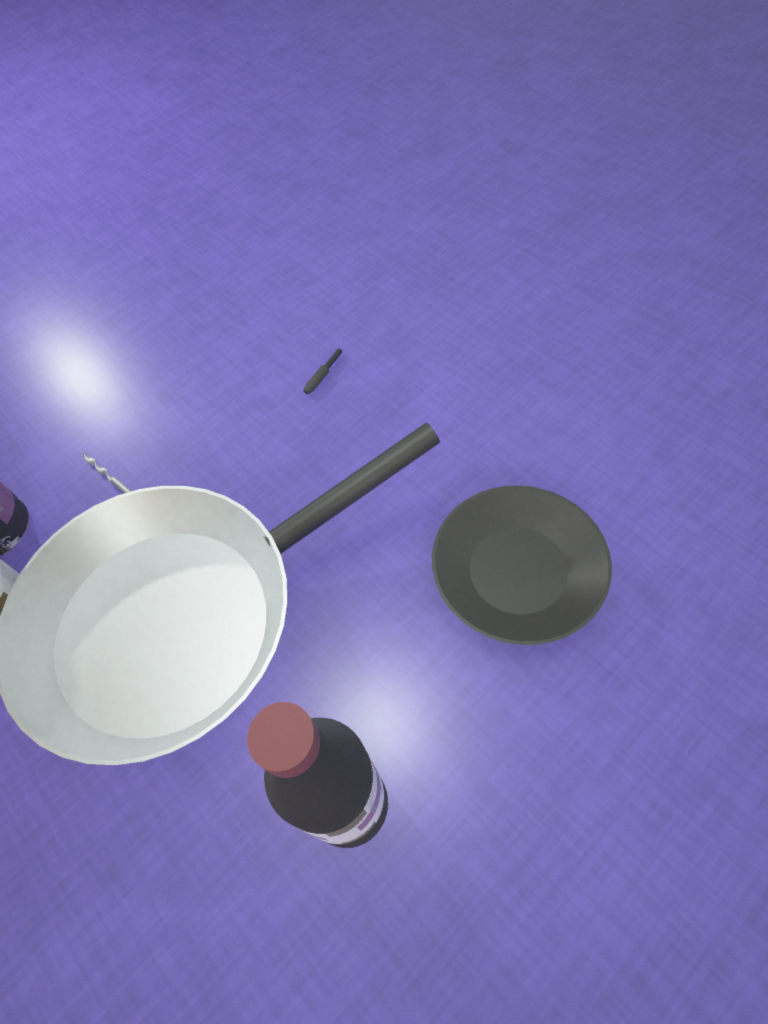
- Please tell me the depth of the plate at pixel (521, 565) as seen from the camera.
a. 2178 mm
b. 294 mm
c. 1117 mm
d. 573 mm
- d. 573 mm
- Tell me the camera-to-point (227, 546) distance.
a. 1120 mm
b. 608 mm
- b. 608 mm
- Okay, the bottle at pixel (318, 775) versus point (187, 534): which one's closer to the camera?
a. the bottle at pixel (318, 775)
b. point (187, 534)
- a. the bottle at pixel (318, 775)
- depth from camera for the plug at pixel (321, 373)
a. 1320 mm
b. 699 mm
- b. 699 mm
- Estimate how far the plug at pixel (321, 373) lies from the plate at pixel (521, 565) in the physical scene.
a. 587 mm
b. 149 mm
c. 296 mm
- c. 296 mm
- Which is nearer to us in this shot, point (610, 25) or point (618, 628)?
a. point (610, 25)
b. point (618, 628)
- b. point (618, 628)
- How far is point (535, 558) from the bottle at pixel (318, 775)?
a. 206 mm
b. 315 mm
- b. 315 mm
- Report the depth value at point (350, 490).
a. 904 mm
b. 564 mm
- b. 564 mm
